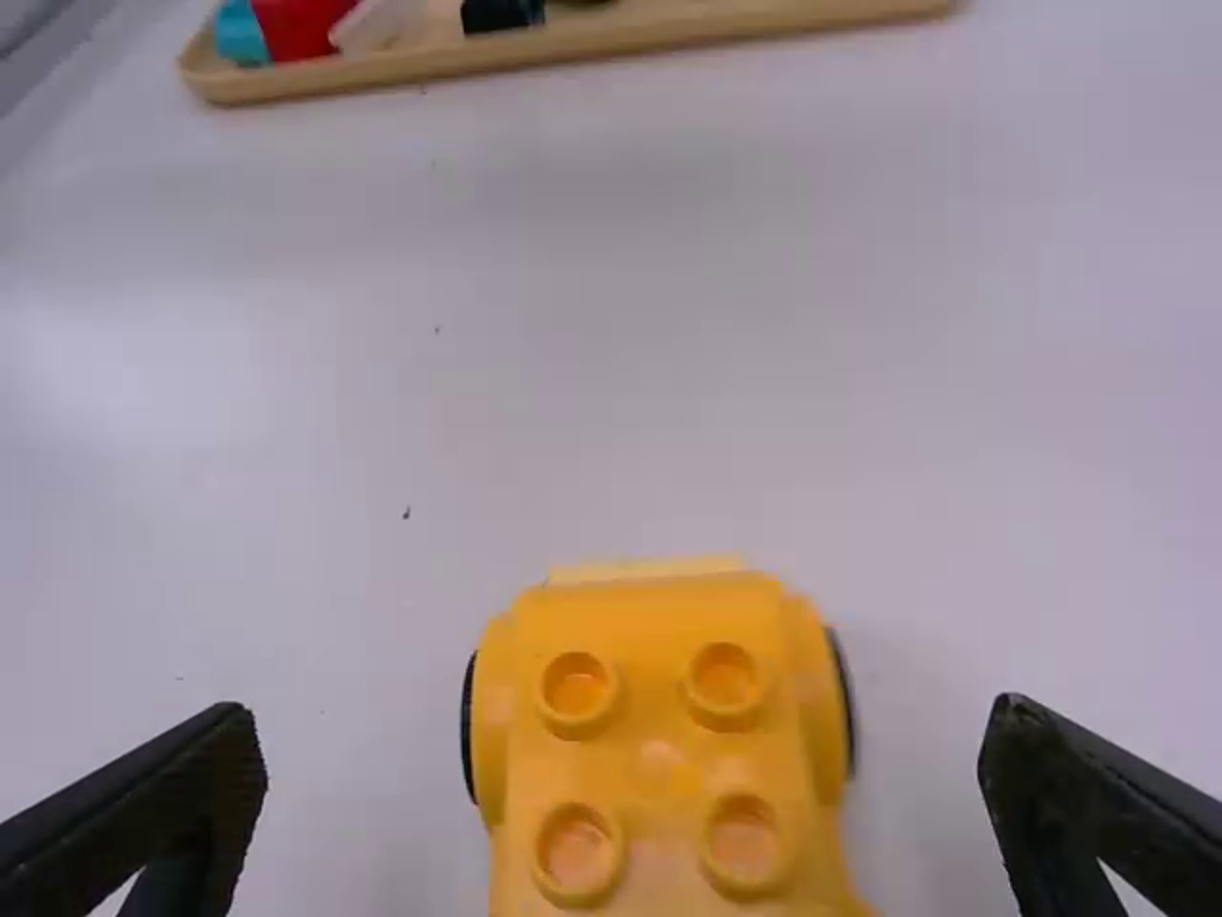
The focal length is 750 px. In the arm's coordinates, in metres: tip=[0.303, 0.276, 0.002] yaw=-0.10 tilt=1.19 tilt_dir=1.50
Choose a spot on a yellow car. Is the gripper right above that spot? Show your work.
Yellow car: at (659, 776)
Where the gripper would land: (618, 741)
Error right in the image ≈ 0.006 m
Error up in the image ≈ -0.008 m
Image right, in the arm's axes = (cos(yaw), sin(yaw)) = (cos(-0.10), sin(-0.10)) = (0.995, -0.100)
Image up, in the arm's axes = (-sin(yaw), cos(yaw)) = (0.100, 0.995)
Move = error right × image right + error up × image up = 0.006 × (0.995, -0.100) + (-0.008) × (0.100, 0.995) = (0.005, -0.009) m
New position = tip + move = (0.303, 0.276) + (0.005, -0.009) = (0.308, 0.267) m
Length of the move = √(0.005² + (-0.009)²) = 0.010 m
Lined up (within 0.02 m)? 0.010 < 0.02, so yes
